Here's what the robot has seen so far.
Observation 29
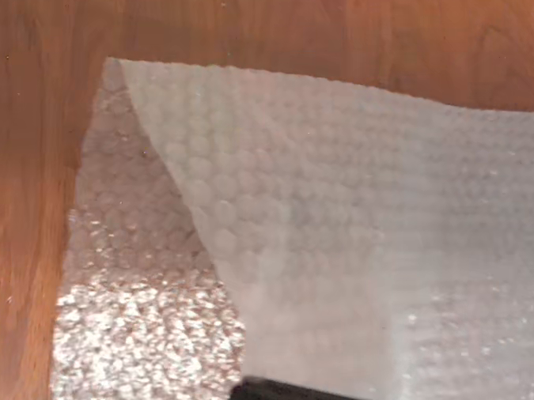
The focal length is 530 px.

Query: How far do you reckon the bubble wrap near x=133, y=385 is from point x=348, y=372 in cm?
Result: 11.7
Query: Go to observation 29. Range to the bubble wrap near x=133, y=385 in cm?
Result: 26.3
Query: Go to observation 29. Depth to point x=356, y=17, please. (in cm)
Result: 34.8
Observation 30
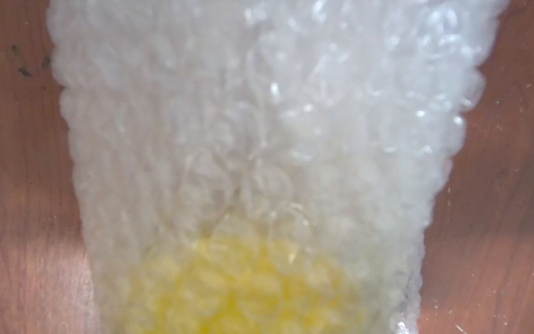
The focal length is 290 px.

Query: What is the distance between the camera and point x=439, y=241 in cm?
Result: 19.1
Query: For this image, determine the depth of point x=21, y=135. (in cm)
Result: 10.6
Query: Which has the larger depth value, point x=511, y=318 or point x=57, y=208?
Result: point x=511, y=318
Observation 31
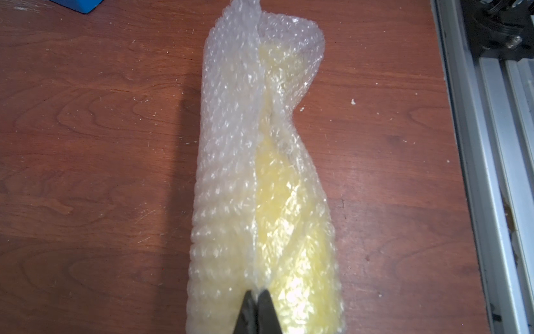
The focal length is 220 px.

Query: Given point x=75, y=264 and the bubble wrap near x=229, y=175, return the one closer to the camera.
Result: bubble wrap near x=229, y=175
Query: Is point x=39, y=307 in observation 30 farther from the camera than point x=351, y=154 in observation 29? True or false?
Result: false
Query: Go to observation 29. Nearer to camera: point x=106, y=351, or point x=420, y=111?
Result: point x=106, y=351
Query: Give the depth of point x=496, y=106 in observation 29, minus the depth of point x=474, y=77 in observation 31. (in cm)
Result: 14.4
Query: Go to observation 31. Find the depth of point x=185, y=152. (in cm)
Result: 20.2
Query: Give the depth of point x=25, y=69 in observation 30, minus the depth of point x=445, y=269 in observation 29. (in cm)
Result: -25.2
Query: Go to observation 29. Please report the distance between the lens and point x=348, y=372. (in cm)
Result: 31.9
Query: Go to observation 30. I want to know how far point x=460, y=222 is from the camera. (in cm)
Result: 19.4
